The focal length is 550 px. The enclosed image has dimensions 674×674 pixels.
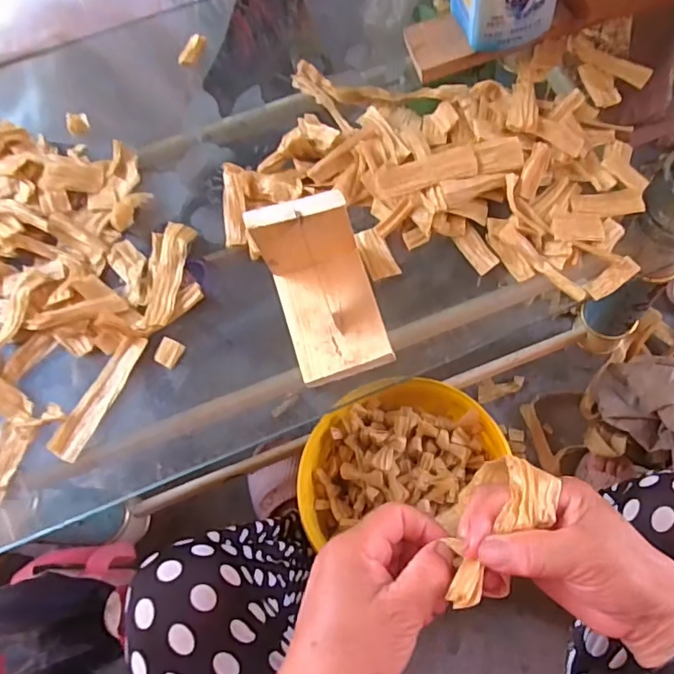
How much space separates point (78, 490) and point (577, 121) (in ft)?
1.767

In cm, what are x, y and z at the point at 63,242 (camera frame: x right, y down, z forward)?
(-24.1, -8.2, 55.2)

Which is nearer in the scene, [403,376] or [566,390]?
[403,376]

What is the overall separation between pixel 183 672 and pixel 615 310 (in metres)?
0.621

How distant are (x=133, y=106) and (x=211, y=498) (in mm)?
545

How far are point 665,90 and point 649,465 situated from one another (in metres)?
0.657

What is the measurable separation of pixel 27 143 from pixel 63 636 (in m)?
0.555

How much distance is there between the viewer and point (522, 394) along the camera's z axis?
0.879m

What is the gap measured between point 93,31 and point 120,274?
1.104 feet

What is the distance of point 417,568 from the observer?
27.1cm

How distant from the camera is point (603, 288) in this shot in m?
0.445

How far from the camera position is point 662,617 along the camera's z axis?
0.252m

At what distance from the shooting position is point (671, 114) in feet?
3.074

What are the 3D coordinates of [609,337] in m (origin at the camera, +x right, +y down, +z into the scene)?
(0.398, 0.001, 0.745)

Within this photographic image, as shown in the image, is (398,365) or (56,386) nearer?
(398,365)

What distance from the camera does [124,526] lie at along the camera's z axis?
0.760m

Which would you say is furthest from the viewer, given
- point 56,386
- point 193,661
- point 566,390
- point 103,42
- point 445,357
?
point 566,390

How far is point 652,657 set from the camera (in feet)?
0.853

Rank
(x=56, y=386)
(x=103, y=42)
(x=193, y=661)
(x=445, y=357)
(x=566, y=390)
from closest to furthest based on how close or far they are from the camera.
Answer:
(x=193, y=661) < (x=445, y=357) < (x=56, y=386) < (x=103, y=42) < (x=566, y=390)

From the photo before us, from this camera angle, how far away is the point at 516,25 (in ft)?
1.710

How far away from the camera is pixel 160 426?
476mm

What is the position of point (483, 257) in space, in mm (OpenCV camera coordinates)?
(133, -69, 478)

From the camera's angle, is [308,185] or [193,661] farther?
[308,185]
